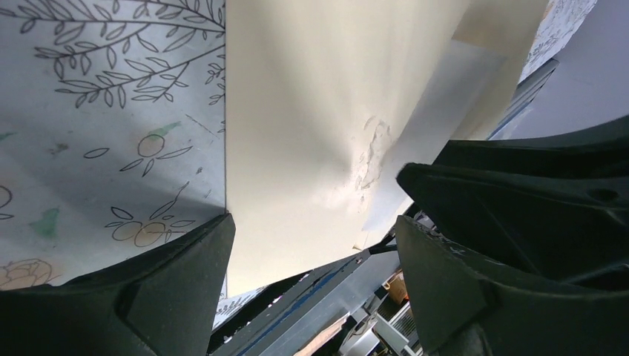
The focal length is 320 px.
closest between the spot at [377, 70] and the spot at [160, 340] ... spot at [160, 340]
distance camera to the spot at [60, 245] (millimeters) ... 98
camera range to the spot at [216, 90] (millimeters) ... 101
additional distance the spot at [242, 40] beyond the spot at [17, 38] (millimeters) ... 33
the spot at [439, 324] distance to camera (millimeters) ... 93
d(the spot at [377, 70], the spot at [216, 90]) (millimeters) ... 77
the spot at [242, 40] to the spot at [160, 340] dist (millimeters) ... 86
distance from the spot at [17, 38] to the spot at [439, 324] (millimeters) ... 122
